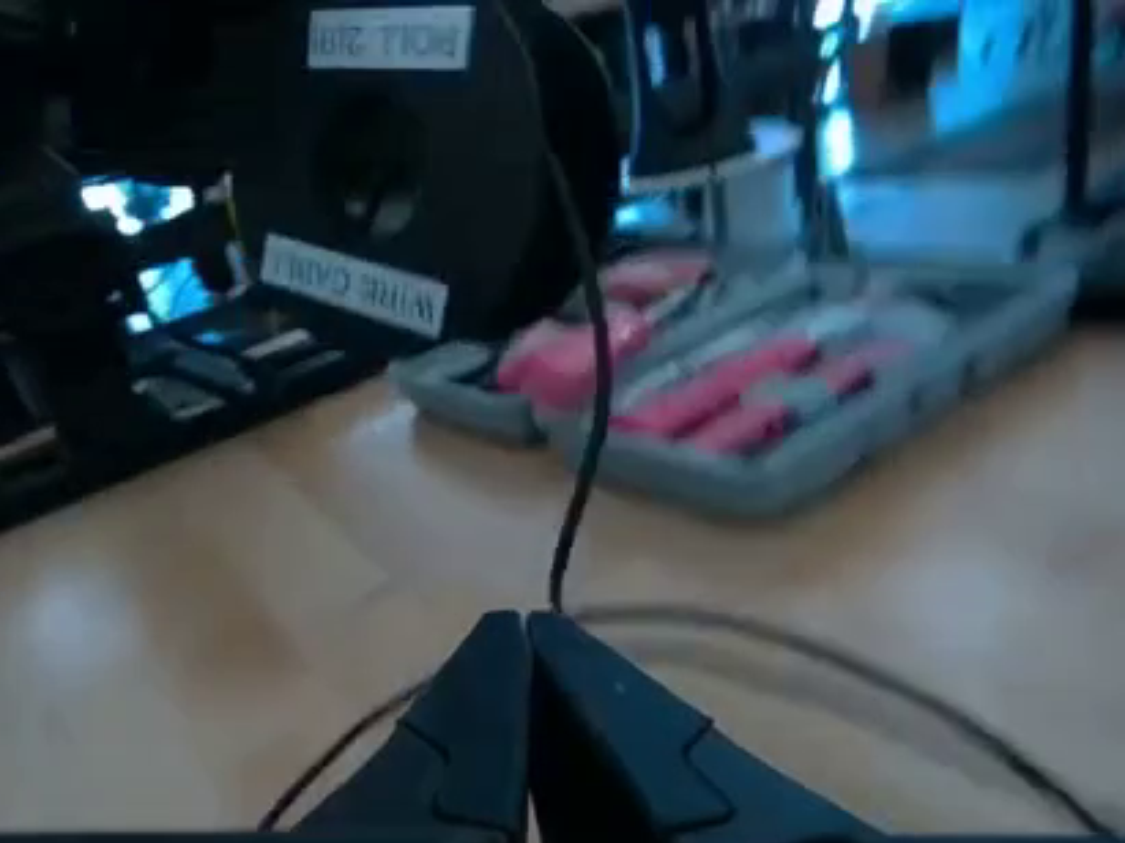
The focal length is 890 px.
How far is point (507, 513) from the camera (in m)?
0.353
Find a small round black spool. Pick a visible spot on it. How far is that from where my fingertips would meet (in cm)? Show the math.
Where the fingertips would meet: at (526, 647), depth ≈ 10.9 cm
Small round black spool: at (392, 154), depth ≈ 15.0 cm
Ahead = object depth − fingertip depth = 15.0 − 10.9 = 4.1 cm
Right of the fingertips ≈ -1.9 cm
Down from the fingertips ≈ -7.6 cm
Distance = √(ahead² + right² + down²) = √(4.1² + (-1.9)² + (-7.6)²) = 8.8 cm
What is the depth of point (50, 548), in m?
0.444
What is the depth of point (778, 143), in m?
1.663
